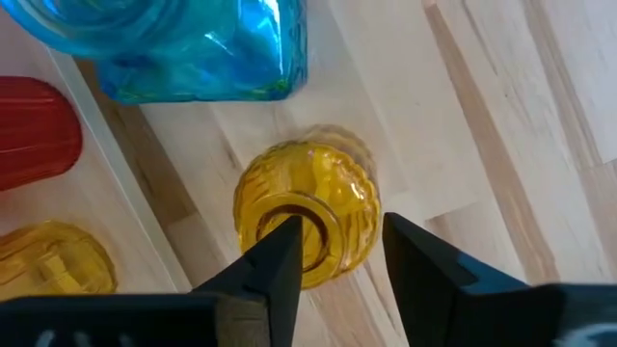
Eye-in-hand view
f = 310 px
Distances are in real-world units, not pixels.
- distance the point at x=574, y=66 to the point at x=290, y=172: 161 millimetres.
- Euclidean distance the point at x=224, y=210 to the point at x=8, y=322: 179 millimetres.
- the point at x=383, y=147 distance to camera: 187 millimetres.
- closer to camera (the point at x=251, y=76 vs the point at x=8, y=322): The point at x=8, y=322.
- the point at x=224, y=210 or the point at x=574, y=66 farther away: The point at x=224, y=210.
